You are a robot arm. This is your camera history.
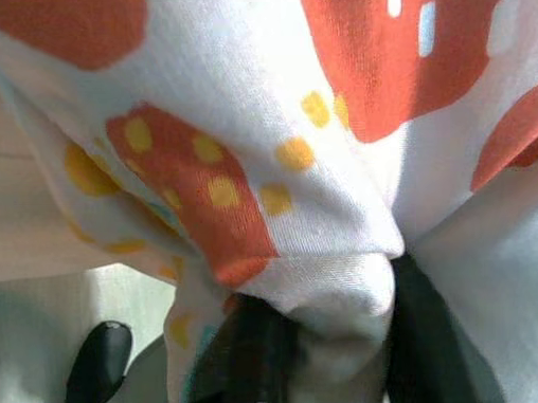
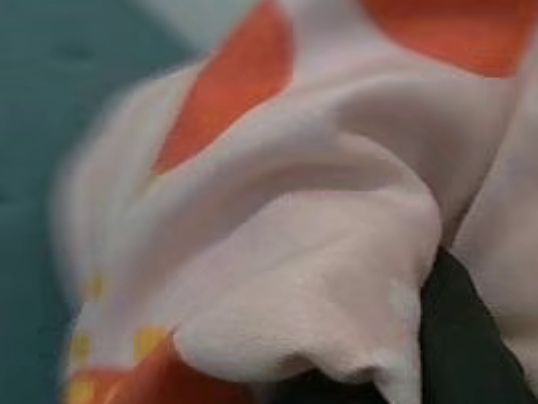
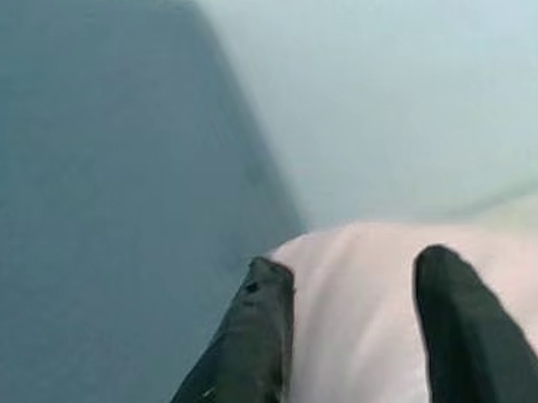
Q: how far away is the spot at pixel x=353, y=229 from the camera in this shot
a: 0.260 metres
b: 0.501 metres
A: b
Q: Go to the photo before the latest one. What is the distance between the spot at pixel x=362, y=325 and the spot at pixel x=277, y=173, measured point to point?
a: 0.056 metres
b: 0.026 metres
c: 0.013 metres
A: b
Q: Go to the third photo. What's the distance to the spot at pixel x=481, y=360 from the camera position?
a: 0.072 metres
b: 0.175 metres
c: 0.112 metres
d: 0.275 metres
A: a
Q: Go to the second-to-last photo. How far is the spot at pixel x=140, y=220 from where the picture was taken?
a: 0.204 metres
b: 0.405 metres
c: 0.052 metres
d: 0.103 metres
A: d
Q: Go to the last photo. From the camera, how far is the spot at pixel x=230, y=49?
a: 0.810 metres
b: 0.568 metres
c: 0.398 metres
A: a
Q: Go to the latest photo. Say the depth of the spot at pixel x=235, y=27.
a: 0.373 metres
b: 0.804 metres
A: b
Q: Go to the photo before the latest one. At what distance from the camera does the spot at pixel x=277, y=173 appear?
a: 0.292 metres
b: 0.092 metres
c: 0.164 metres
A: b
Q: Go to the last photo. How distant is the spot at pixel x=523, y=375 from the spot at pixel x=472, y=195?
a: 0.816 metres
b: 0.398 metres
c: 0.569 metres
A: a
